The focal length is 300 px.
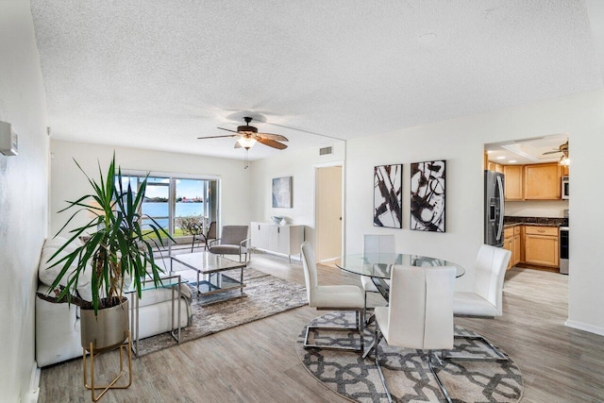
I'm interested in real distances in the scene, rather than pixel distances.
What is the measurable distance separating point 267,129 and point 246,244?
284 cm

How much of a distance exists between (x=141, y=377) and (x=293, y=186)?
200 inches

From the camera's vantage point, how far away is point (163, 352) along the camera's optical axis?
2621mm

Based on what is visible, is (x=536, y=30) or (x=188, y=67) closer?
(x=536, y=30)

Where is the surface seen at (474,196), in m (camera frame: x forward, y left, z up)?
(3.96, -2.28, 0.06)

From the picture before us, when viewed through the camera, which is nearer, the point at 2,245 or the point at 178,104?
the point at 2,245

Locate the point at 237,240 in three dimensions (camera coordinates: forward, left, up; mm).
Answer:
(6262, 1351, -808)

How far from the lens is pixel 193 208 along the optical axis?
7.71m

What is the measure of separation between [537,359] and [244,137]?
147 inches

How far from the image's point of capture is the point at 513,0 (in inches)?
69.7

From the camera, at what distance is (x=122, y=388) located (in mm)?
2125

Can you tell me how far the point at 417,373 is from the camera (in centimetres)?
231

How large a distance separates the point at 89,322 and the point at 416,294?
2.15m

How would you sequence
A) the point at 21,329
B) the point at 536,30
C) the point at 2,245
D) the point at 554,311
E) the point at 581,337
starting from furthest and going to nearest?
the point at 554,311 → the point at 581,337 → the point at 536,30 → the point at 21,329 → the point at 2,245

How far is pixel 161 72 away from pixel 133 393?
2601mm

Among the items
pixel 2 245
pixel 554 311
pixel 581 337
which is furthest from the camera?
pixel 554 311

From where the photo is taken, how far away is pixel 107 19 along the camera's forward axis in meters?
1.97

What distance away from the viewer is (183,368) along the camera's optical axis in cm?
239

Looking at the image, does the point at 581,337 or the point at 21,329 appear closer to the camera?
the point at 21,329

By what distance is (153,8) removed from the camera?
6.09ft

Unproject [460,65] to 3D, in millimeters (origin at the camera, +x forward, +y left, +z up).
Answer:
(2576, -1359, 1168)

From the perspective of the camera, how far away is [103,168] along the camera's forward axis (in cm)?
610

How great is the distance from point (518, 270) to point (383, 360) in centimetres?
473
